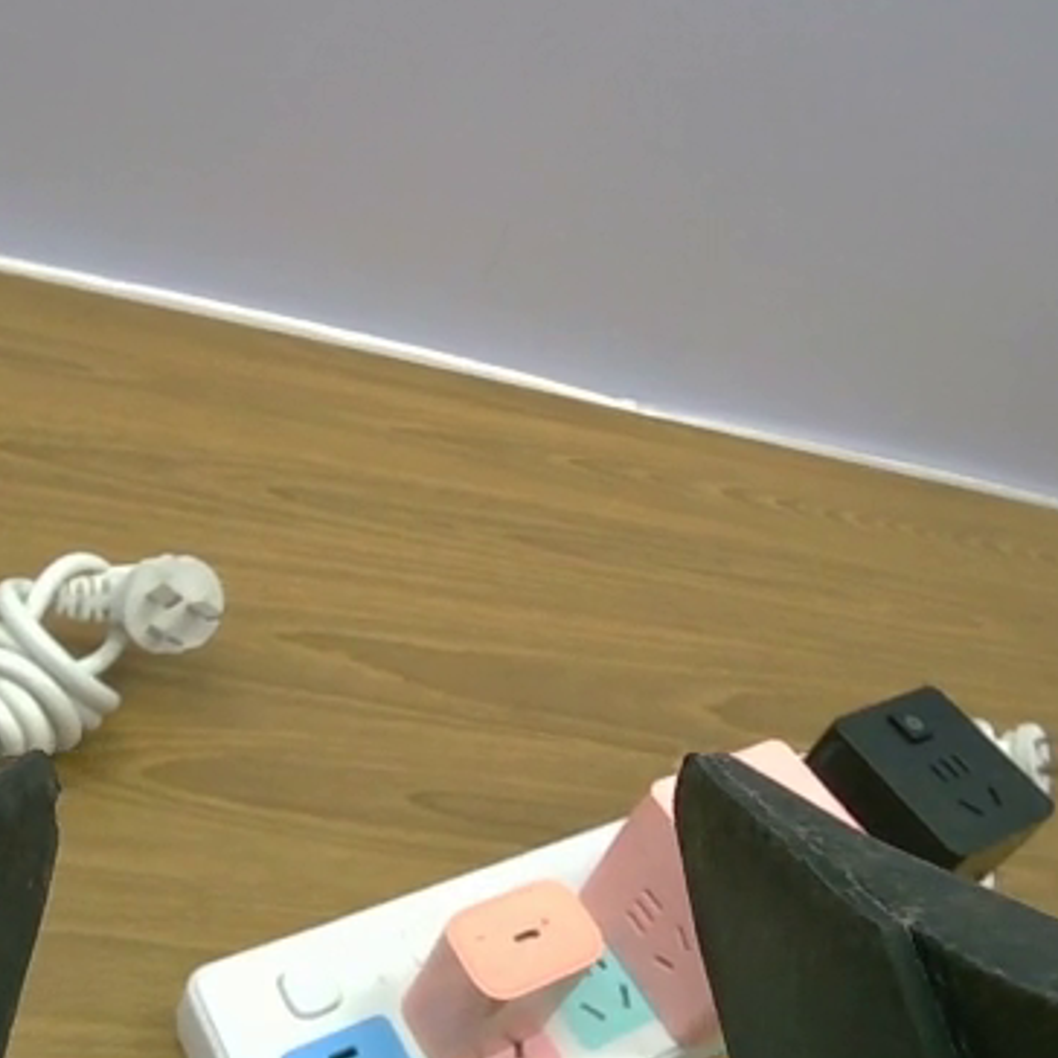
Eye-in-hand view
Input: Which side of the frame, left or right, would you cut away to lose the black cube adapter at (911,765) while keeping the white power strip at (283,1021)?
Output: right
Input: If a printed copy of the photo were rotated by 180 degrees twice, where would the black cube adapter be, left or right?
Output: right
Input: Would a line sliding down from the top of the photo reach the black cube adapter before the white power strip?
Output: yes
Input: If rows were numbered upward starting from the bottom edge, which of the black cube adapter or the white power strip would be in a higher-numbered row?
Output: the black cube adapter
